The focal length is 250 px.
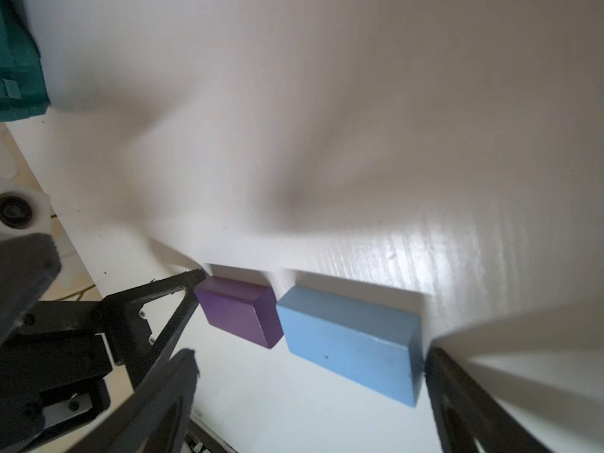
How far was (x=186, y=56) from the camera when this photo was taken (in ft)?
0.348

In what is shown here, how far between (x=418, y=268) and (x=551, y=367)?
4.5 cm

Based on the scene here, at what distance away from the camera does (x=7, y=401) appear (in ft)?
0.437

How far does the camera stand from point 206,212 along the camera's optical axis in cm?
14.2

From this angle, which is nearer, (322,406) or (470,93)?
(470,93)

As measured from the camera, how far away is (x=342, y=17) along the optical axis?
0.070 meters

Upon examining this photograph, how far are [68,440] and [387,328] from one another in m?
0.234

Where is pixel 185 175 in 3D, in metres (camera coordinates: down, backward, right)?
(-0.026, -0.139, -0.063)

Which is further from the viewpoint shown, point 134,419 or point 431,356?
point 431,356

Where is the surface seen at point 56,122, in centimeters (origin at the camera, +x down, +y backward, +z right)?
(-8.7, -23.1, -22.1)

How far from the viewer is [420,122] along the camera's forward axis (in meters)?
0.069

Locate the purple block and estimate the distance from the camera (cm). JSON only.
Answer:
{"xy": [240, 310], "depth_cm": 13.4}

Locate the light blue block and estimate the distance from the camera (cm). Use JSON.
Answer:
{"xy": [350, 344], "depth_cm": 9.4}

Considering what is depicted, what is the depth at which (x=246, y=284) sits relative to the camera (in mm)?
144

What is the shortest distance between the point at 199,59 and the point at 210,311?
124 mm

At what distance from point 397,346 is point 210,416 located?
0.298 m

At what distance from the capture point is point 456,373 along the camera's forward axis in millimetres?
80

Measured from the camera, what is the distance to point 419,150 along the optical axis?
72 mm

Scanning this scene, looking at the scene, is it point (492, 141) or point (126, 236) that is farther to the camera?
point (126, 236)
